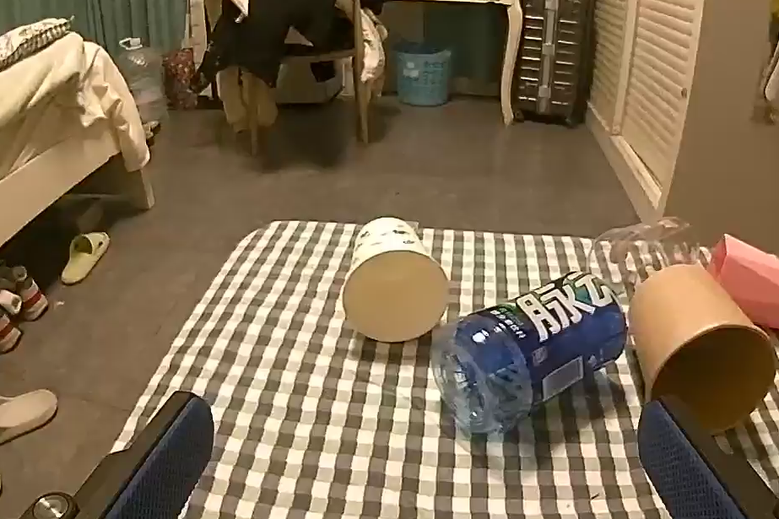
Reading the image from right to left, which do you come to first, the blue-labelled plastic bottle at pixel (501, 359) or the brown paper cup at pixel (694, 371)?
The brown paper cup.
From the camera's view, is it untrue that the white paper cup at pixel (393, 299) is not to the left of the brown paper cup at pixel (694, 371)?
Yes.
